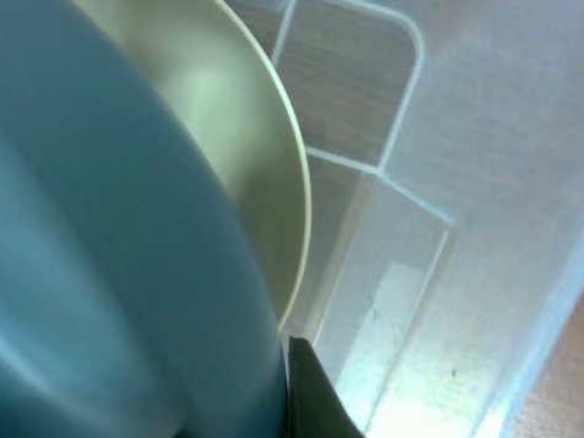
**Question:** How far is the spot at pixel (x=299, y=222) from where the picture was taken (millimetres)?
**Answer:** Approximately 159 mm

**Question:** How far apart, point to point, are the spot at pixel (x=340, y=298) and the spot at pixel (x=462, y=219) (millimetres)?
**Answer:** Approximately 79 mm

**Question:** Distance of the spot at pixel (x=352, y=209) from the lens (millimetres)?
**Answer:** Approximately 218 mm

